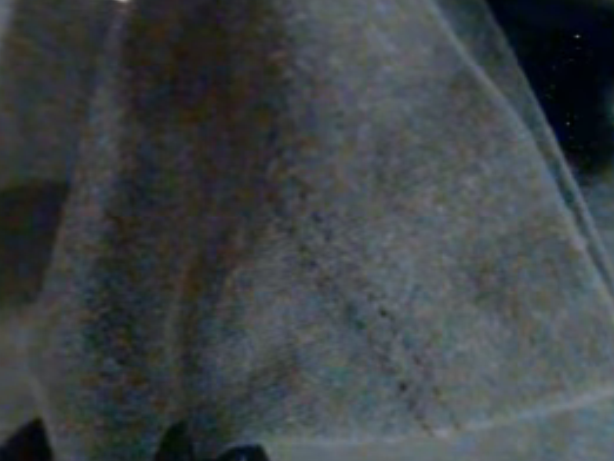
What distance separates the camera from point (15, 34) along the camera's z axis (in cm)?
11.8

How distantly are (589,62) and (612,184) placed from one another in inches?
0.75

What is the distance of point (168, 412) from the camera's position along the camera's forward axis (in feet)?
0.361

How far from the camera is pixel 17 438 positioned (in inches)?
5.52

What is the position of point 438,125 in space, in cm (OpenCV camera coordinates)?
(1.7, -1.4, 10.5)

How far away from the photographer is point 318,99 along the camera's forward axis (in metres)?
0.102

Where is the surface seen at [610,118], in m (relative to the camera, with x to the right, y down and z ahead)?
(0.044, -0.016, 0.116)

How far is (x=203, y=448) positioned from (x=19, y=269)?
0.204 ft

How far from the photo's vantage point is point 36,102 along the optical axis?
122 millimetres

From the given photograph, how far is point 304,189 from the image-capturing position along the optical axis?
0.103 meters

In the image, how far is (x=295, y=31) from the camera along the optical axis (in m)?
0.100

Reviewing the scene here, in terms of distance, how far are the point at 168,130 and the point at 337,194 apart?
2.7 centimetres

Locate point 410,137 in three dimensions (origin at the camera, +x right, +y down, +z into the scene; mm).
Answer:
(14, -13, 105)

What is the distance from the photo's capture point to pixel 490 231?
10.9 centimetres

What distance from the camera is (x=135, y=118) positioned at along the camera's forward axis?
111mm

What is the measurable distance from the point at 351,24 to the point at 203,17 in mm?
21
